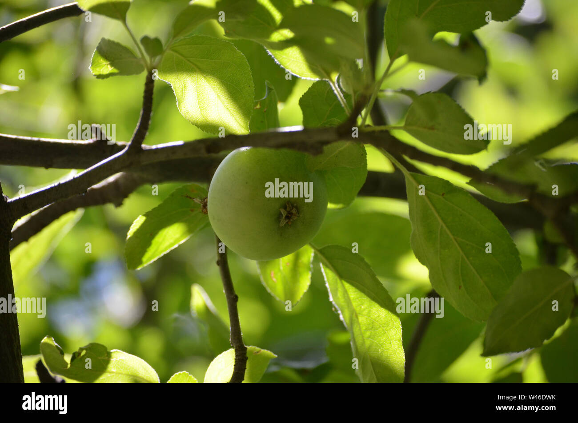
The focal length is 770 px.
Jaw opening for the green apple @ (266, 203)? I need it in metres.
approximately 0.06 metres

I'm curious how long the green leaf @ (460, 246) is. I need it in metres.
approximately 0.08 metres

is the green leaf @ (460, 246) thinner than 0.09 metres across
yes

